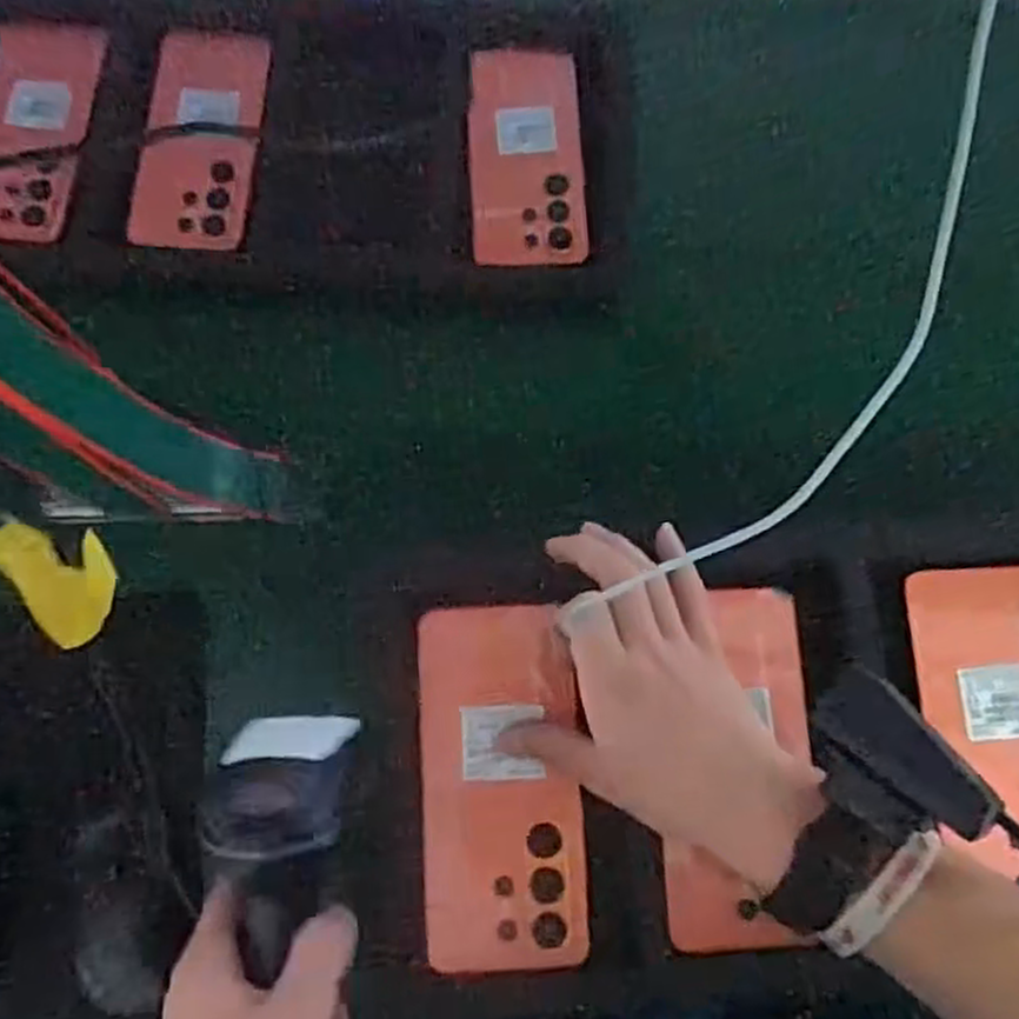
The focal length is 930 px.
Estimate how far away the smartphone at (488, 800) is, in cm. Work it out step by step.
Edge pixels: (495, 605), (509, 972)
Physical size across the line of sight ≈ 17.9 cm
Size in the image = √((509 - 495)² + (972 - 605)²) = 367 px
Depth = focal length × physical size / size in the image = 930 × 17.9 / 367 = 45.4 cm
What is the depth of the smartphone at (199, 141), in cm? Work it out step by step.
Edge pixels: (218, 33), (182, 248)
Physical size across the line of sight ≈ 15.0 cm
Size in the image = √((218 - 182)² + (248 - 33)²) = 218 px
Depth = focal length × physical size / size in the image = 930 × 15.0 / 218 = 64.0 cm
